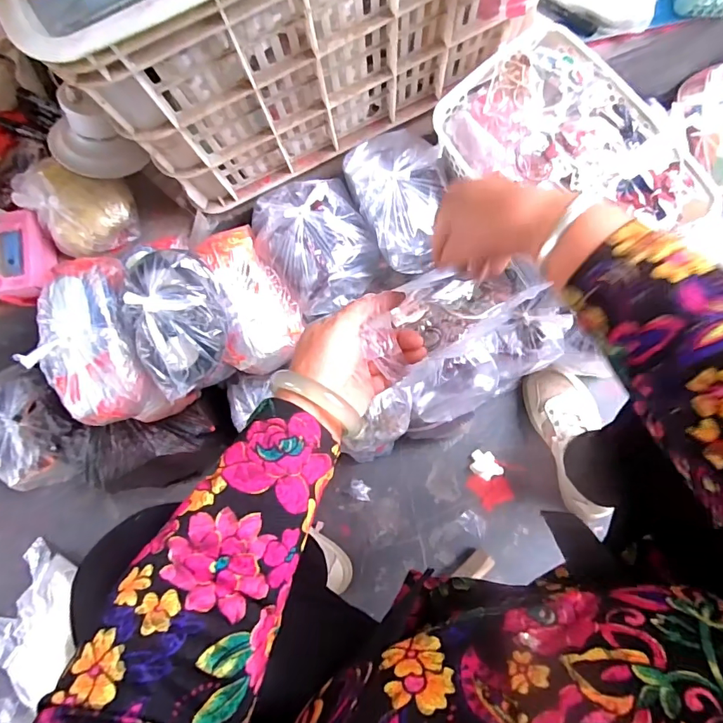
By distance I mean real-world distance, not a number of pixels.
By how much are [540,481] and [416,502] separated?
20.1 centimetres

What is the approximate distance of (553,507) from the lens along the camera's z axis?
2.403 feet

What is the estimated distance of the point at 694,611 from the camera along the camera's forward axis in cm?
22.0

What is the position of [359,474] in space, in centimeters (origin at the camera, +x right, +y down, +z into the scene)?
(-0.4, 18.6, 75.6)

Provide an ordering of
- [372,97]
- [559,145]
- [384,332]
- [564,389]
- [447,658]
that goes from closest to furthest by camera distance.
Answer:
1. [447,658]
2. [384,332]
3. [559,145]
4. [372,97]
5. [564,389]

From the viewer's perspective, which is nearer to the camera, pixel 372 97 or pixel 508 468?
pixel 372 97

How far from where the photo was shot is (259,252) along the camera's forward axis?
0.588m

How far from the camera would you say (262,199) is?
60.5cm

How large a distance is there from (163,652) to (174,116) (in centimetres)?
42.5

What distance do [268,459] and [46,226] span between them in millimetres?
532

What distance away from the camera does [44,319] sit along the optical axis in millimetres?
536

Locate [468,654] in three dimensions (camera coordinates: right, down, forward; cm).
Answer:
(5.5, 15.0, 23.6)

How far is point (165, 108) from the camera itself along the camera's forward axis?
409 millimetres

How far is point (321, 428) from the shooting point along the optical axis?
12.51 inches

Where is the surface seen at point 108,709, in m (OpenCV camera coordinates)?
(-0.127, 0.175, 0.231)

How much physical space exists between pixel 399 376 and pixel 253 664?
22.8 cm

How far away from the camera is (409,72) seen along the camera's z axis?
54.2 centimetres

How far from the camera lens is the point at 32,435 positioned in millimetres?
718

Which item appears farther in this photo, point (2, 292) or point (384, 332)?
point (2, 292)

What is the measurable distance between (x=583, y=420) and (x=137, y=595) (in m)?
0.612

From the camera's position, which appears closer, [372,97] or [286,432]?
[286,432]

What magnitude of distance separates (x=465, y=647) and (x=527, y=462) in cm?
55.0

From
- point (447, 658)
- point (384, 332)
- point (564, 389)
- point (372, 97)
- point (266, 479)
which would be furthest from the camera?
point (564, 389)
